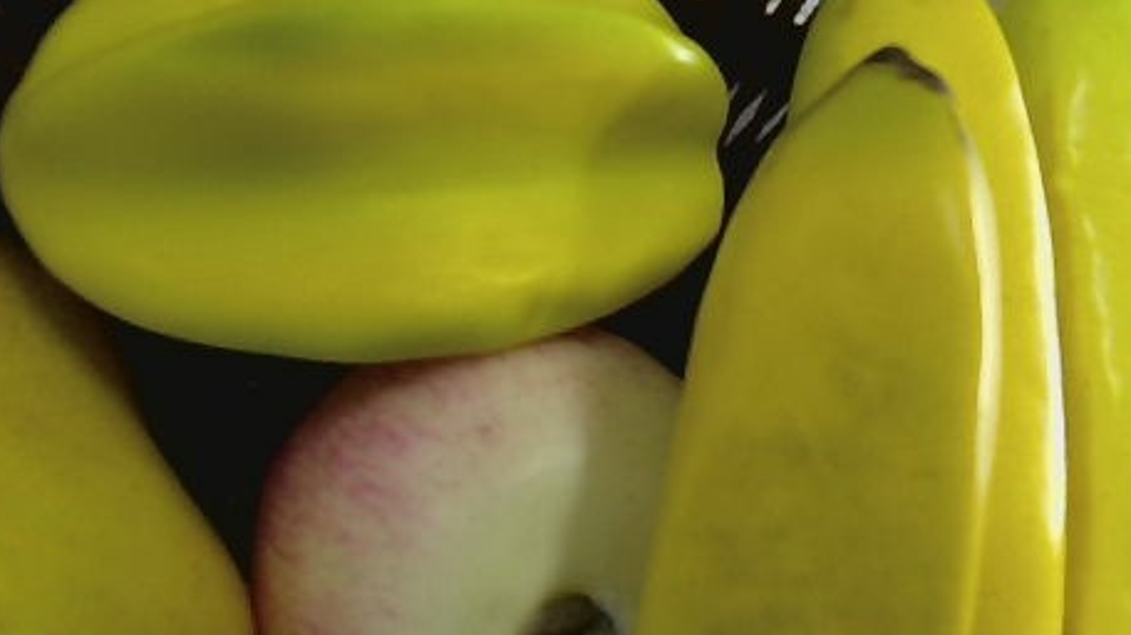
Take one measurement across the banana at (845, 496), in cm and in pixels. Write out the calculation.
Actual size ≈ 3.5 cm
Edge pixels: (669, 472), (983, 516)
Size in the image = √((983 - 669)² + (516 - 472)²) = 317 px
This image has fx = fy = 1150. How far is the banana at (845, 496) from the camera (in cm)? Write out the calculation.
Depth = focal length · actual size / size in the image = 1150 · 3.5 / 317 = 12.7 cm
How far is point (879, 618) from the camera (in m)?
0.120
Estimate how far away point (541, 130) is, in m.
0.155
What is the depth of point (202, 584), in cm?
14.3
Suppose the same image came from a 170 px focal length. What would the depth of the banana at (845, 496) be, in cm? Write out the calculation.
Depth = focal length · actual size / size in the image = 170 · 3.5 / 317 = 1.9 cm
